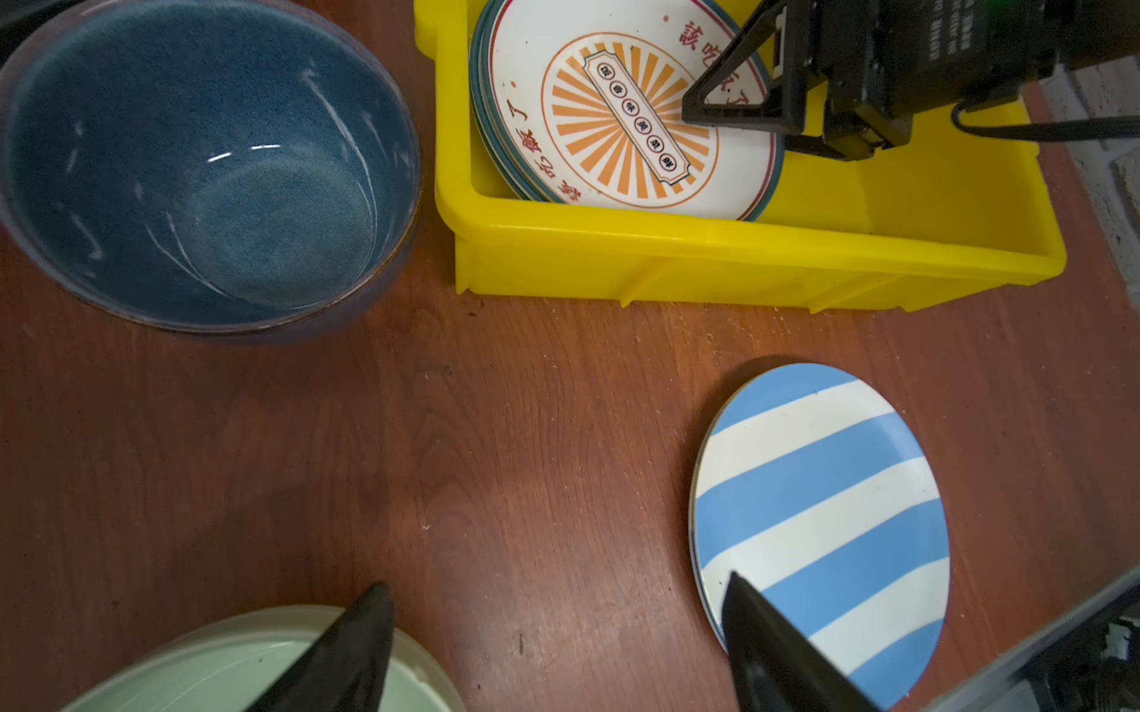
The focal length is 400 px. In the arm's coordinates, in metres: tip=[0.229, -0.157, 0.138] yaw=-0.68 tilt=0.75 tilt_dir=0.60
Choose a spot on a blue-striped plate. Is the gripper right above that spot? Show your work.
Blue-striped plate: pixel (817, 515)
Spot straight below the gripper: (494, 533)
Offset right in the picture ≈ 0.215 m
Offset up in the picture ≈ 0.003 m
Picture right, in the arm's axes = (cos(yaw), sin(yaw)) = (cos(-0.68), sin(-0.68)) = (0.778, -0.629)
Picture up, in the arm's axes = (-sin(yaw), cos(yaw)) = (0.629, 0.778)
Move = offset right × picture right + offset up × picture up = 0.215 × (0.778, -0.629) + 0.003 × (0.629, 0.778) = (0.169, -0.133) m
Target = tip + move = (0.229, -0.157) + (0.169, -0.133) = (0.398, -0.290) m
Length of the move = √(0.169² + (-0.133)²) = 0.215 m
Lined up (within 0.02 m)? 0.215 ≥ 0.02, so no
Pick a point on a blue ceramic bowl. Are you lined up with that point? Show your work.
Blue ceramic bowl: pixel (211, 169)
Spot straight below the gripper: (494, 533)
Offset right in the picture ≈ -0.148 m
Offset up in the picture ≈ 0.170 m
Picture right, in the arm's axes = (cos(yaw), sin(yaw)) = (cos(-0.68), sin(-0.68)) = (0.778, -0.629)
Picture up, in the arm's axes = (-sin(yaw), cos(yaw)) = (0.629, 0.778)
Move = offset right × picture right + offset up × picture up = -0.148 × (0.778, -0.629) + 0.170 × (0.629, 0.778) = (-0.008, 0.225) m
Target = tip + move = (0.229, -0.157) + (-0.008, 0.225) = (0.221, 0.068) m
Length of the move = √((-0.008)² + 0.225²) = 0.225 m
Lined up (within 0.02 m)? 0.225 ≥ 0.02, so no
